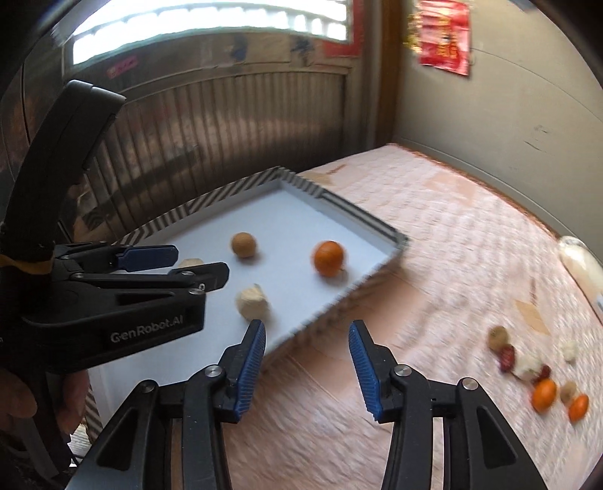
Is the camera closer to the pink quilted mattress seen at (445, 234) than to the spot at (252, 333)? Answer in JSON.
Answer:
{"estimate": false}
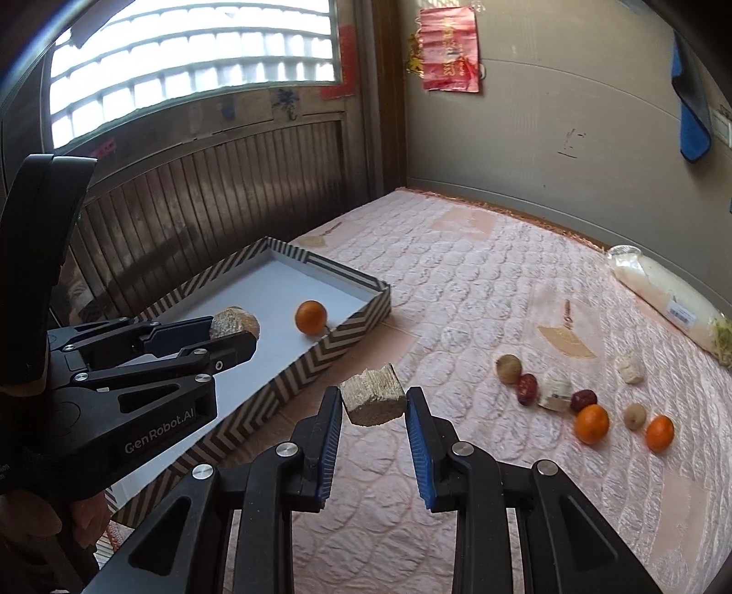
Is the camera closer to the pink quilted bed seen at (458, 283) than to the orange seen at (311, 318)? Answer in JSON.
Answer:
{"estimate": false}
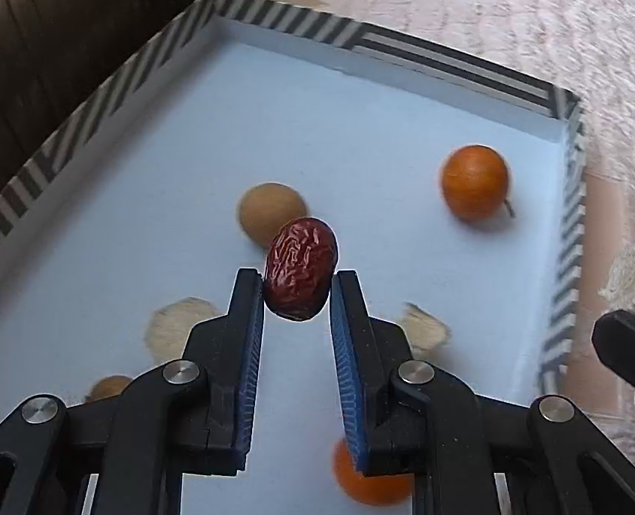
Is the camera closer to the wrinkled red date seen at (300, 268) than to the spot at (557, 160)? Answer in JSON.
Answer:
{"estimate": true}
